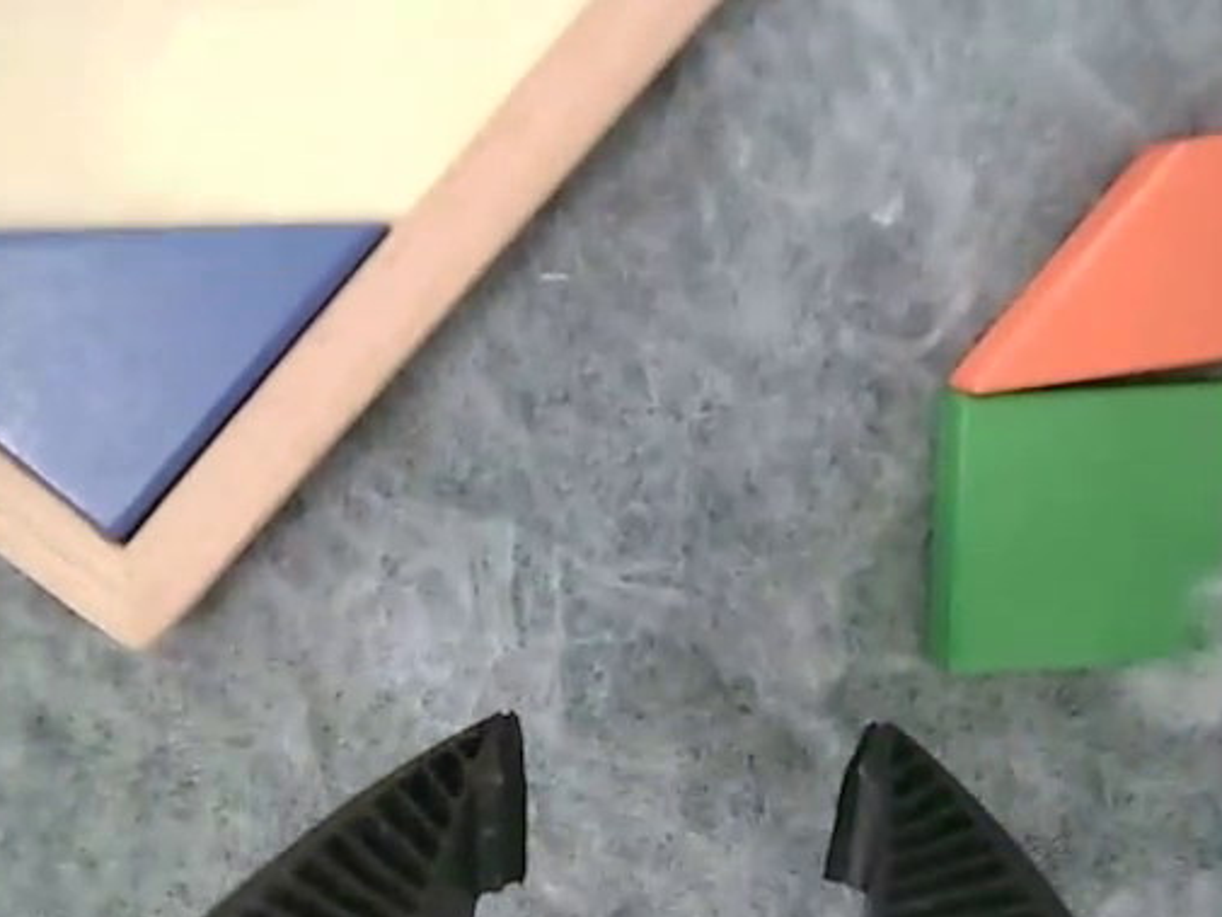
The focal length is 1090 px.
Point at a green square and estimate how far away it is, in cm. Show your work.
Pixel: (1080, 497)
Endpoints: (1086, 388), (1086, 666)
Apparent size = 666 - 388 = 278 px
True size ≈ 3.5 cm
Distance = focal length × true size / apparent size = 1090 × 3.5 / 278 = 13.7 cm
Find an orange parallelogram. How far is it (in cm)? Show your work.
Pixel: (1220, 252)
Endpoints: (1143, 155), (1173, 368)
Apparent size = √((1173 - 1143)² + (368 - 155)²) = 215 px
True size ≈ 2.5 cm
Distance = focal length × true size / apparent size = 1090 × 2.5 / 215 = 12.7 cm
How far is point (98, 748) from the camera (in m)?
0.14
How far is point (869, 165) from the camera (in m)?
0.13
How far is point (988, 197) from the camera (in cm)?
13.1
